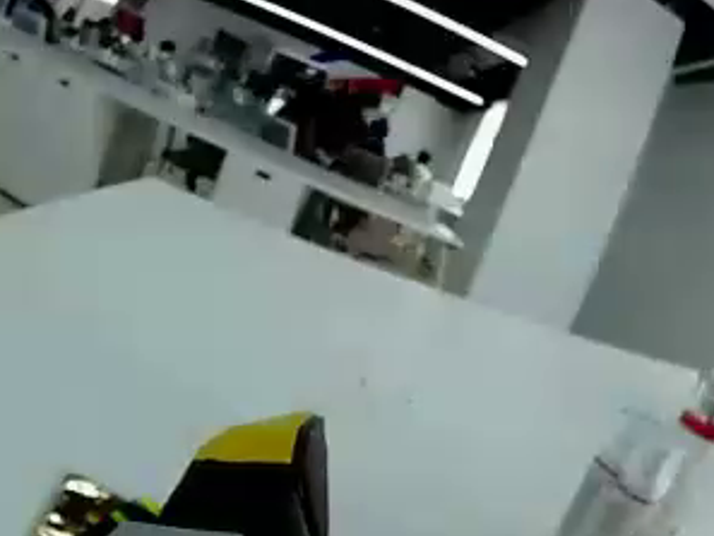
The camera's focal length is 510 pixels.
Guess how far the spot at pixel (501, 263) is from the lens. Answer in meters.
2.77
Between the spot at pixel (645, 268) and the spot at pixel (546, 99), how far is it (meters)?
1.56
Which is at less depth: the spot at pixel (477, 335) or the spot at pixel (549, 282)?
spot at pixel (477, 335)
ok so the spot at pixel (546, 99) and the spot at pixel (645, 268), which one is further away from the camera in this shot
spot at pixel (645, 268)
